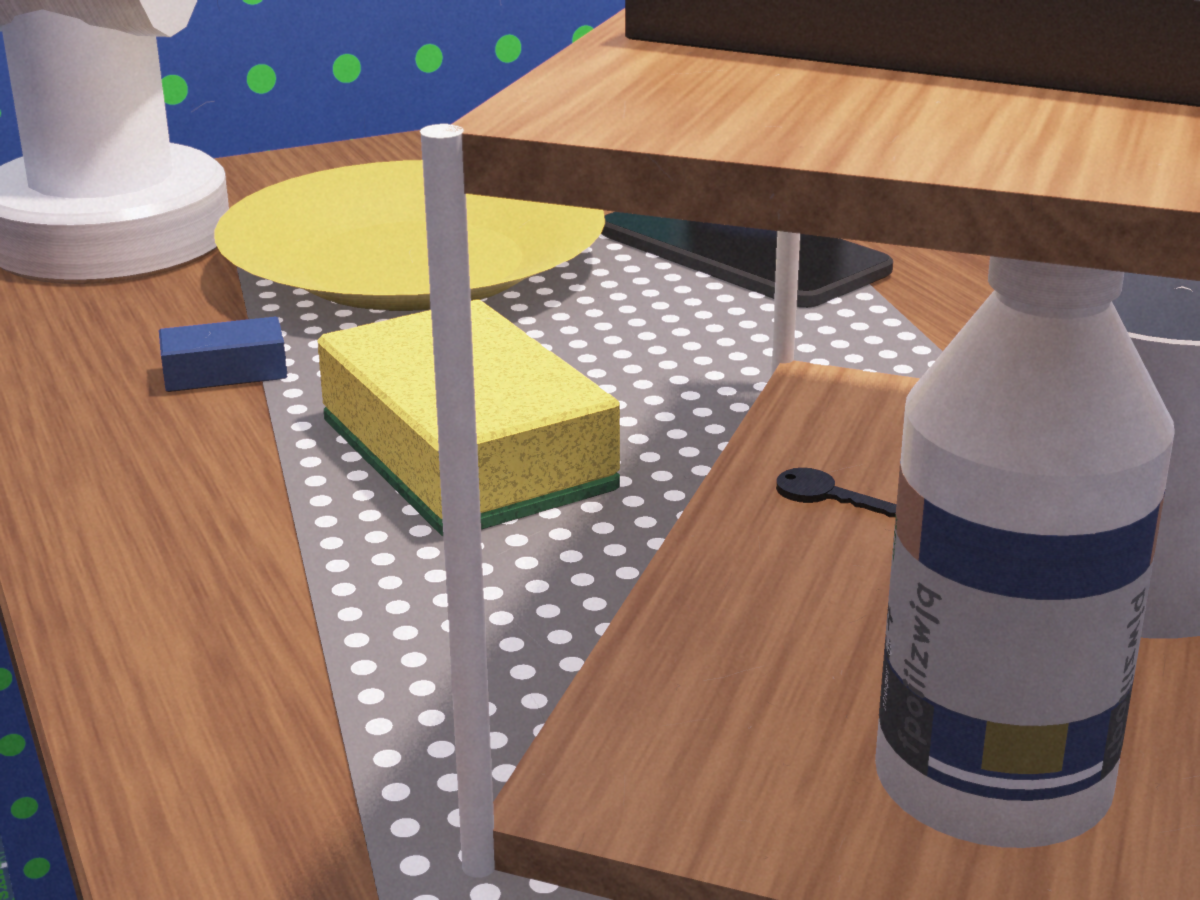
| the key seen at (824,489) camera range | 59.1 cm |
| depth to the block seen at (222,354) | 69.8 cm |
| direct distance the plate seen at (388,236)–the phone seen at (752,255) | 18.1 cm |
| the plate seen at (388,236) depth estimate | 84.6 cm |
| the block seen at (222,354) to the surface at (529,783) straight line | 30.5 cm |
